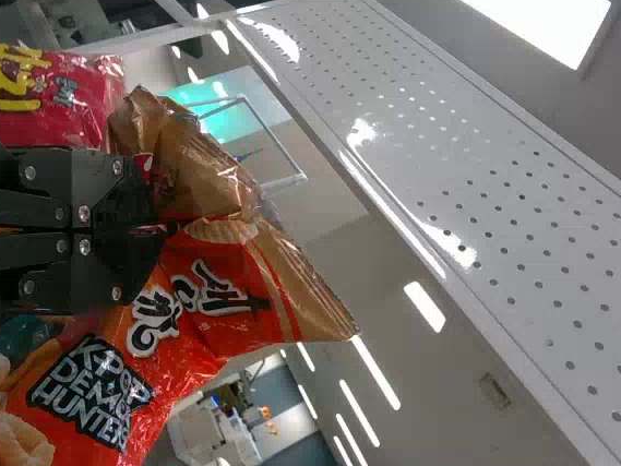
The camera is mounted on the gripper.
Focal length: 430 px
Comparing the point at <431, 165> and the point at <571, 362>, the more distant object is the point at <431, 165>.
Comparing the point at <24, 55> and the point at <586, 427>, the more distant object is the point at <24, 55>.
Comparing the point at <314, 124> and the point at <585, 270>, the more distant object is the point at <314, 124>.
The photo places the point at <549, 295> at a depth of 28.5 cm.
